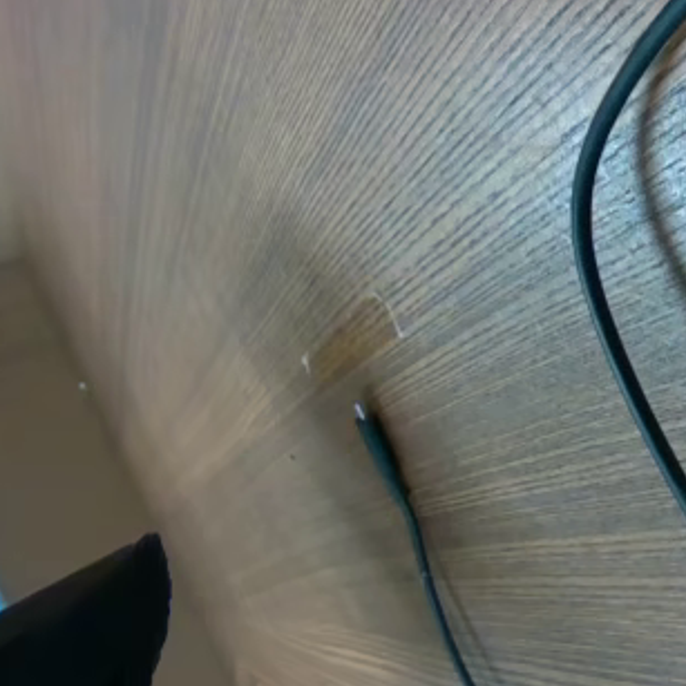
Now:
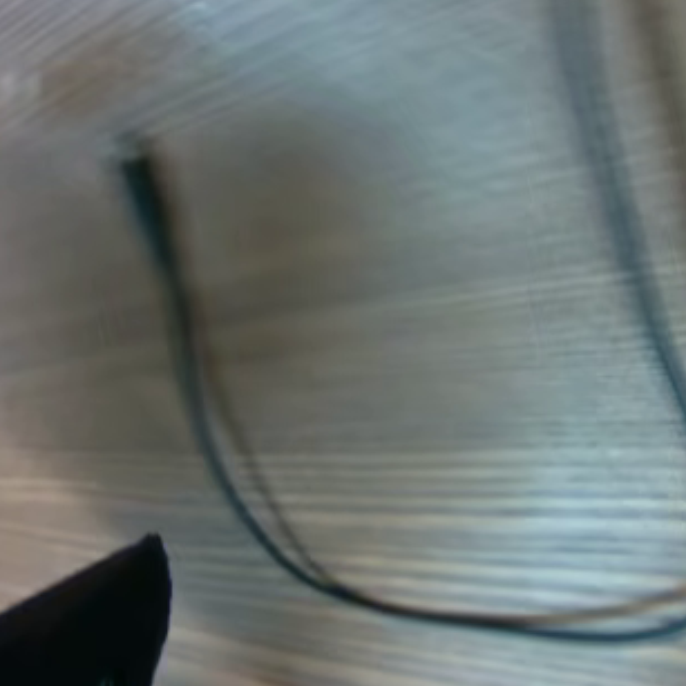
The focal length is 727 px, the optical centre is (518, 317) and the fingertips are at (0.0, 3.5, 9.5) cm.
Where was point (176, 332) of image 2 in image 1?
[417, 547]
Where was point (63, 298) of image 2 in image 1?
[353, 515]
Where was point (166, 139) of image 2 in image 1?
[387, 400]
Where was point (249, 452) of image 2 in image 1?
[487, 657]
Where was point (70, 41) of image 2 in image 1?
[333, 334]
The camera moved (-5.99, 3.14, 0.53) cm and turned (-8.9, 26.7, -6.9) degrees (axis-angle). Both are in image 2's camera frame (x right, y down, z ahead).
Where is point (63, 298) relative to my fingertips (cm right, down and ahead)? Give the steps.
Match in image 1: (353, 515)
Lens distortion: small
With the camera's turn undone = (353, 515) rotated by (8.9, -26.7, 6.9) degrees = (-91, 382)
Disparity in x = -91 - 63 = -154 px
Pixels from centre = -91 - 518 = -609 px
Depth = (focal length × move right - pixels from centre × move ahead) / disparity = (727 × (-5.99) - (-609) × 0.53) / (-154) = (-4354.73 - (-322.77)) / (-154) = -4031.96 / (-154) = 26.2 cm
Right of the camera ≈ -16.6 cm
Down from the camera ≈ -0.7 cm
From the fingertips = (right, down, depth) - fingertips = (-16.6, -0.7, 26.2) - (0.0, 3.5, 9.5) = (-16.6, -4.2, 16.7) cm
Between the fingers? no
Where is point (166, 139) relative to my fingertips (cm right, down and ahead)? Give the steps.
Match in image 1: (387, 400)
Lens distortion: small
With the camera's turn undone = (387, 400) rotated by (8.9, -26.7, 6.9) degrees = (-31, 247)
Disparity in x = -31 - 166 = -197 px
Pixels from centre = -31 - 518 = -549 px
Depth = (focal length × move right - pixels from centre × move ahead) / disparity = (727 × (-5.99) - (-549) × 0.53) / (-197) = (-4354.73 - (-290.97)) / (-197) = -4063.76 / (-197) = 20.6 cm
Right of the camera = (x - centre x) × depth / focal length = (166 - 518) × 20.6 / 727 = -10.0 cm
Down from the camera = (y - centre y) × depth / focal length = (139 - 317) × 20.6 / 727 = -5.0 cm
From the fingertips = (right, down, depth) - fingertips = (-10.0, -5.0, 20.6) - (0.0, 3.5, 9.5) = (-10.0, -8.5, 11.1) cm
Between the fingers? no
